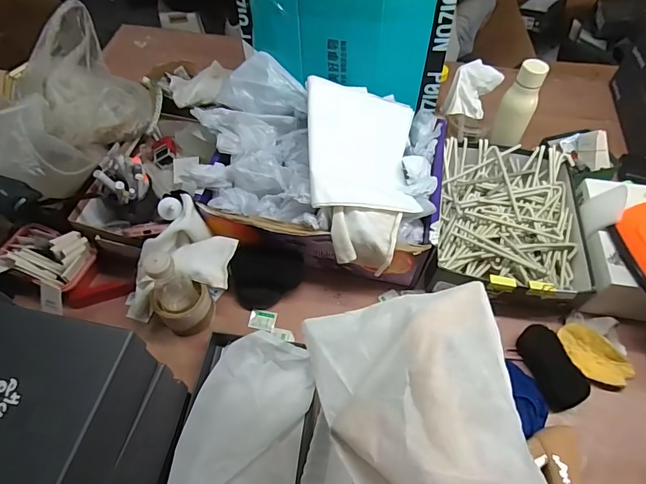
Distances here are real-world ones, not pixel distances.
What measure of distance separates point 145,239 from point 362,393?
463mm

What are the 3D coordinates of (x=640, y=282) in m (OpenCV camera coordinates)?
(0.495, 0.063, 0.648)

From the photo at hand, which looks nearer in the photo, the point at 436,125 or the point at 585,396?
the point at 585,396

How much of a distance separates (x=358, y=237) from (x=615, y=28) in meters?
1.935

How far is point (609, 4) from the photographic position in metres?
1.834

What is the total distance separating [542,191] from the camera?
799 millimetres

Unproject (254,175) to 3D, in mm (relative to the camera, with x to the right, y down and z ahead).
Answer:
(-113, -110, 686)

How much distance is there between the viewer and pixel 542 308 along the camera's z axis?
0.701 meters

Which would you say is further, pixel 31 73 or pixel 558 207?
pixel 558 207

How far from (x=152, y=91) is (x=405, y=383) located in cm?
80.8

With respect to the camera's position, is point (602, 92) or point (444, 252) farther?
point (602, 92)

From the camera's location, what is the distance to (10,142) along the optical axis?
658 millimetres

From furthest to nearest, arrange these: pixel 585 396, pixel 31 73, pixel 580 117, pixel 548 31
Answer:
pixel 548 31, pixel 580 117, pixel 31 73, pixel 585 396

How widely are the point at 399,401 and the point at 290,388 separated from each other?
1.061 ft

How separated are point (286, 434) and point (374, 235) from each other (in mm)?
327

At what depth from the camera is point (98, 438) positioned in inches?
15.76

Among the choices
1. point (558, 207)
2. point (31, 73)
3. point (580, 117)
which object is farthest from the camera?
point (580, 117)

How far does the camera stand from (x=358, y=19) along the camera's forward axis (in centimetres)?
67.5

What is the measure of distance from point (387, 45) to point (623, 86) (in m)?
0.708

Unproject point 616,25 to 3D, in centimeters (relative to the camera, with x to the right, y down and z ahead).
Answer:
(128.6, -94.9, 182.7)

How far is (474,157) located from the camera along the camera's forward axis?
84.3 centimetres

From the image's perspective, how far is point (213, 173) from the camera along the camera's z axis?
69.8 cm

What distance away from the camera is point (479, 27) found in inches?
71.25
